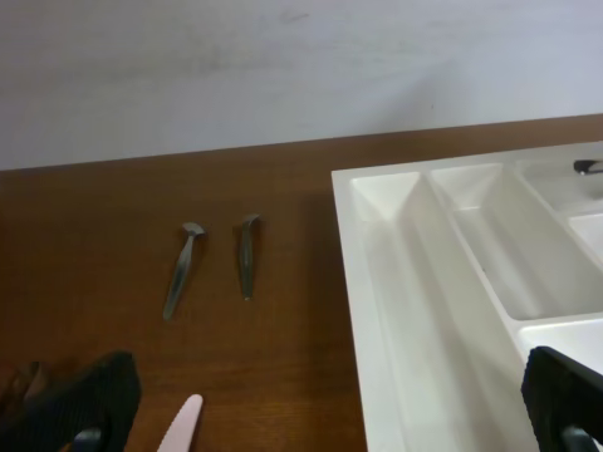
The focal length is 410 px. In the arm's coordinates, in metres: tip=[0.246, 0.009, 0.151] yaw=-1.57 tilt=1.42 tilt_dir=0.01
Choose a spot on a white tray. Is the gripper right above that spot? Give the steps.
White tray: pixel (513, 255)
Going straight down, the gripper lands: below the image
Gap right in the image ≈ 0.148 m
Gap up in the image ≈ 0.229 m
Image right, in the arm's axes = (cos(yaw), sin(yaw)) = (cos(-1.57), sin(-1.57)) = (0.001, -1.000)
Image up, in the arm's axes = (-sin(yaw), cos(yaw)) = (1.000, 0.001)
Move = gap right · image right + gap up · image up = 0.148 · (0.001, -1.000) + 0.229 · (1.000, 0.001) = (0.229, -0.148) m
Goal = tip + move = (0.246, 0.009) + (0.229, -0.148) = (0.475, -0.139) m
Distance to move = √(0.229² + (-0.148)²) = 0.273 m
Lined up (within 0.02 m)? 0.273 ≥ 0.02, so no
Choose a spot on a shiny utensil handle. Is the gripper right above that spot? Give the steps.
Shiny utensil handle: pixel (184, 263)
Going straight down, the gripper lands: below the image
Gap right in the image ≈ -0.161 m
Gap up in the image ≈ 0.248 m
Image right, in the arm's axes = (cos(yaw), sin(yaw)) = (cos(-1.57), sin(-1.57)) = (0.001, -1.000)
Image up, in the arm's axes = (-sin(yaw), cos(yaw)) = (1.000, 0.001)
Move = gap right · image right + gap up · image up = -0.161 · (0.001, -1.000) + 0.248 · (1.000, 0.001) = (0.248, 0.161) m
Goal = tip + move = (0.246, 0.009) + (0.248, 0.161) = (0.494, 0.170) m
Distance to move = √(0.248² + 0.161²) = 0.296 m
Lined up (within 0.02 m)? 0.296 ≥ 0.02, so no
